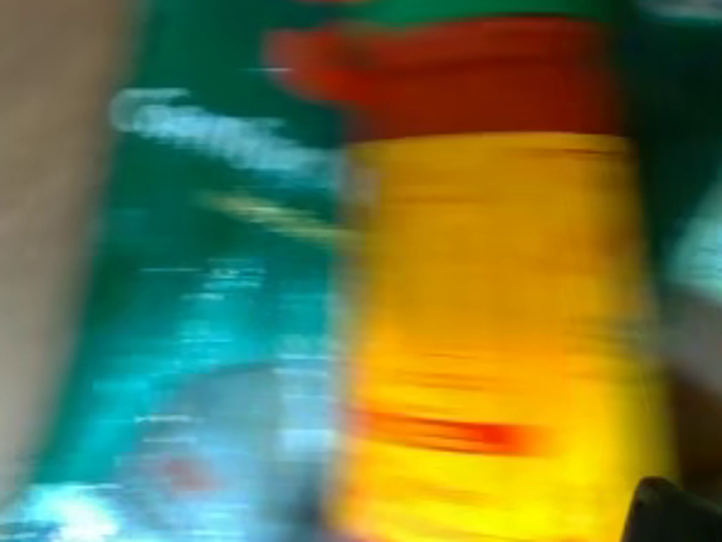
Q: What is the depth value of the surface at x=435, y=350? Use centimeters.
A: About 14.1 cm
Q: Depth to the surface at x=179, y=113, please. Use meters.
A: About 0.171 m
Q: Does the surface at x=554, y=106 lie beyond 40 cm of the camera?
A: No
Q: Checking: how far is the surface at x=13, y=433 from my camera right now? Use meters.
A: About 0.191 m
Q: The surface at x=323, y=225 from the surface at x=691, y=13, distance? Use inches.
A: About 3.7 in
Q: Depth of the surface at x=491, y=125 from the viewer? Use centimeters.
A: About 14.4 cm
